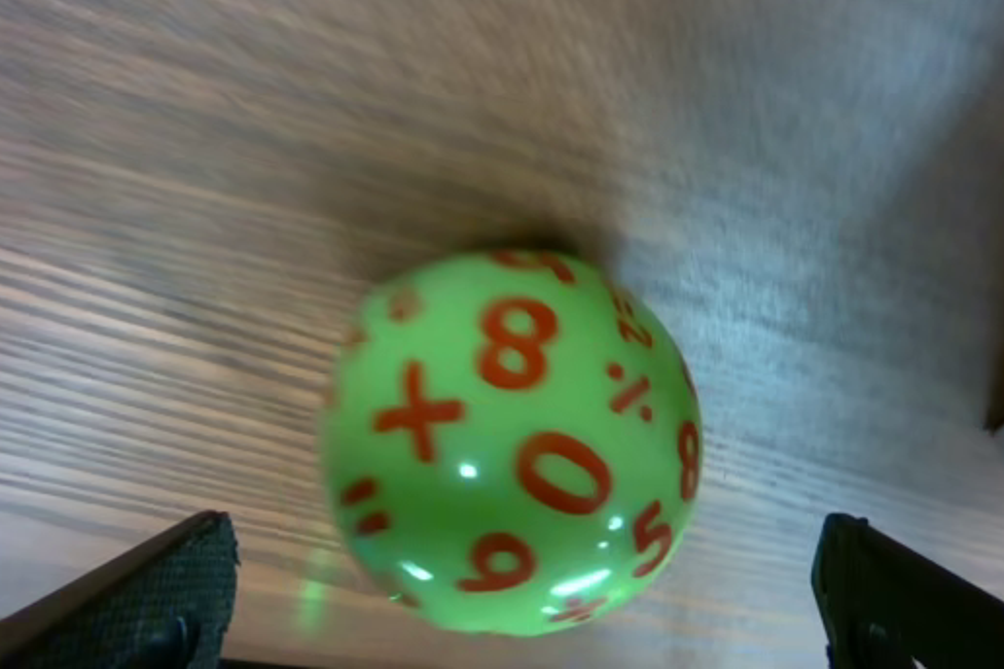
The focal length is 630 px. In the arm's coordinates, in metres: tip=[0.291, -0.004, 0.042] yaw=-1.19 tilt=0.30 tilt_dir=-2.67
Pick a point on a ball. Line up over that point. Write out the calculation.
Ball: at (512, 436)
Where the gripper would land: (522, 544)
Gap right in the picture ≈ -0.001 m
Gap up in the picture ≈ 0.024 m
Picture right, in the arm's axes = (cos(yaw), sin(yaw)) = (cos(-1.19), sin(-1.19)) = (0.372, -0.928)
Picture up, in the arm's axes = (-sin(yaw), cos(yaw)) = (0.928, 0.372)
Move = gap right × picture right + gap up × picture up = -0.001 × (0.372, -0.928) + 0.024 × (0.928, 0.372) = (0.022, 0.010) m
Goal = tip + move = (0.291, -0.004) + (0.022, 0.010) = (0.313, 0.006) m
Distance to move = √(0.022² + 0.010²) = 0.024 m
Already lined up (within 0.02 m)? 0.024 ≥ 0.02, so no
